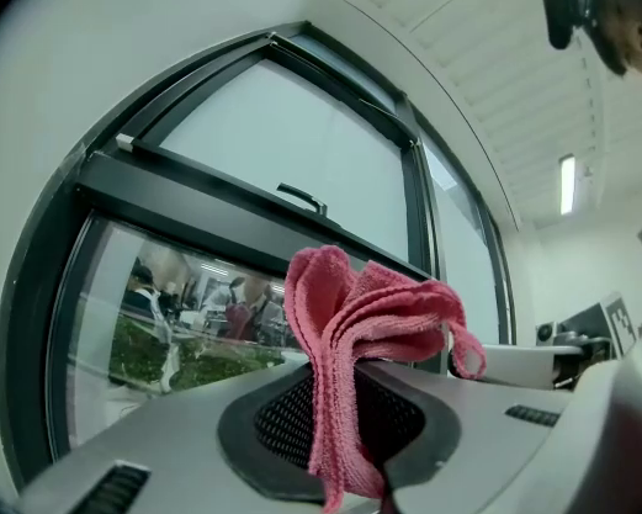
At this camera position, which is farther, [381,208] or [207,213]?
[381,208]

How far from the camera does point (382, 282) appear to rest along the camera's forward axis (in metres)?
0.106

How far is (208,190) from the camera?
0.886 ft

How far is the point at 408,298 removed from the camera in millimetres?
99

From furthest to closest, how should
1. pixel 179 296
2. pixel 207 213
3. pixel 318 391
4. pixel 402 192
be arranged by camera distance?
pixel 402 192, pixel 179 296, pixel 207 213, pixel 318 391

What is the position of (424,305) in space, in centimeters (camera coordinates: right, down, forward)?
(6.1, 2.8, 9.8)

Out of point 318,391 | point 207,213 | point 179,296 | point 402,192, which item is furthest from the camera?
point 402,192

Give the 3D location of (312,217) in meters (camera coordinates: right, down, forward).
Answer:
(-0.016, -0.073, 0.341)

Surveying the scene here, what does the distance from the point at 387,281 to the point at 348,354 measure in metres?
0.048

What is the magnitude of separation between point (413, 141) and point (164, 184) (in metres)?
1.064

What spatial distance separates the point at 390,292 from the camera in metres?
0.101

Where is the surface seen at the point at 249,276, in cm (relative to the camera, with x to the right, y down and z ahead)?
(-15.4, 4.1, 38.6)

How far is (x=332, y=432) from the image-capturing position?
0.070m

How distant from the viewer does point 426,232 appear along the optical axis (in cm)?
61.6

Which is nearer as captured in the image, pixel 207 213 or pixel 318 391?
pixel 318 391

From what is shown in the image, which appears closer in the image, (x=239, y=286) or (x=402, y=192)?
(x=239, y=286)

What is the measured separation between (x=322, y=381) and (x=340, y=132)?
76.5cm

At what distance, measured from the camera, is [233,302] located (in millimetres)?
366

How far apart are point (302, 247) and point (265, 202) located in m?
0.100

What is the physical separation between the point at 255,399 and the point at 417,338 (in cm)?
9.4

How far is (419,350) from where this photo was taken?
99 millimetres

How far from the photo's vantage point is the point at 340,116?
664mm

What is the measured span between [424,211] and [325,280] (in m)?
0.705
